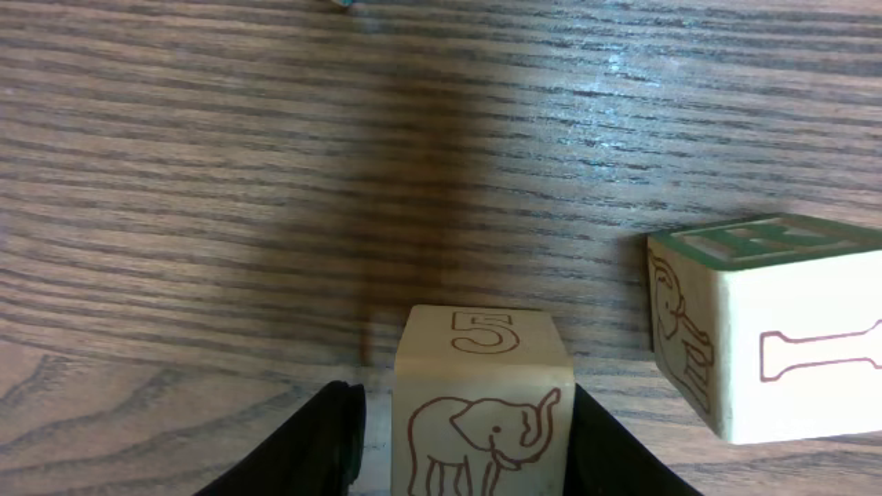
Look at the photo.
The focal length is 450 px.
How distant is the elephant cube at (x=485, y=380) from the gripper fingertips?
From the fingertips, the distance to the elephant cube at (x=485, y=380) comes to 2.5 centimeters.
